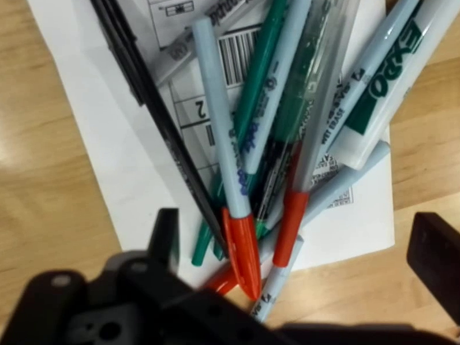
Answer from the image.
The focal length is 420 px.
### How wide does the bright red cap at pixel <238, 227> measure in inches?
0.6 inches

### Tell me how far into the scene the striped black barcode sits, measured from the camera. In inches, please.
7.5 inches

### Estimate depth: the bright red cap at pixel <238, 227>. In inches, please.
8.1 inches

